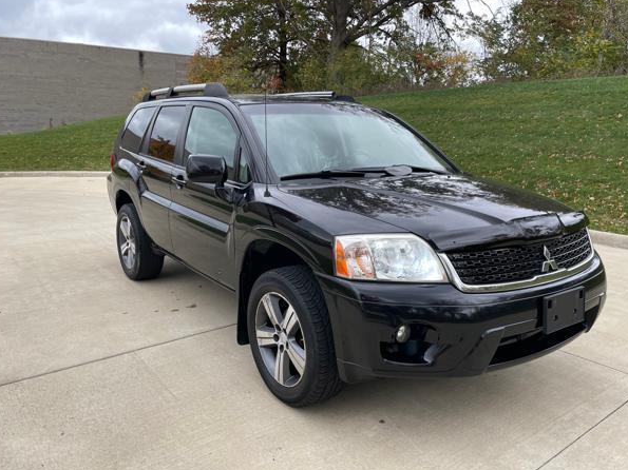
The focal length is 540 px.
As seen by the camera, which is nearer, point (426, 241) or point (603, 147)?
point (426, 241)

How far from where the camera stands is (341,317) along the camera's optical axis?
248 centimetres

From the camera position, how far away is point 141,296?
15.6ft

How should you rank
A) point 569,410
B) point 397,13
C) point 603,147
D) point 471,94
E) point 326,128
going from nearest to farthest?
point 569,410, point 326,128, point 603,147, point 471,94, point 397,13

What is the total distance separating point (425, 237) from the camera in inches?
95.7

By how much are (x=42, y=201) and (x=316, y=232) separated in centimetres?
888

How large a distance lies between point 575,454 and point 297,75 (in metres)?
20.0

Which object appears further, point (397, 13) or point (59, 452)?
point (397, 13)

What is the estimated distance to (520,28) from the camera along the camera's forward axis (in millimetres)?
20081

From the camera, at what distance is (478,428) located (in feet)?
9.11

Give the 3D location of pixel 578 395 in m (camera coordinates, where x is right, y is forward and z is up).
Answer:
(1.52, 3.12, -0.92)

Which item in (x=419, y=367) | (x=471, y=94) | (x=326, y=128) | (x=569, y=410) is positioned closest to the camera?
(x=419, y=367)

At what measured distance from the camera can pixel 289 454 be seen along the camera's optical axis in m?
2.55

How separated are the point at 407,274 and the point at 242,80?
605 inches

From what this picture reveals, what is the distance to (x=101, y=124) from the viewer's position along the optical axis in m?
21.4

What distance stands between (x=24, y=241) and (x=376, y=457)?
5.84 m

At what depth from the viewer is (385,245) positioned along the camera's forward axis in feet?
8.01

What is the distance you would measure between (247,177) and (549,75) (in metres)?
18.2

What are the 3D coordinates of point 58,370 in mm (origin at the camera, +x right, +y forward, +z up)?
(-1594, 3380, -847)

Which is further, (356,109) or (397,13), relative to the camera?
(397,13)

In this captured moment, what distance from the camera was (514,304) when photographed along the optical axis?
95.7 inches

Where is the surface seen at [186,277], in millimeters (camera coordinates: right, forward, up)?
(-1249, 5311, -418)

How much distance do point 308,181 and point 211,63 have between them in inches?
759
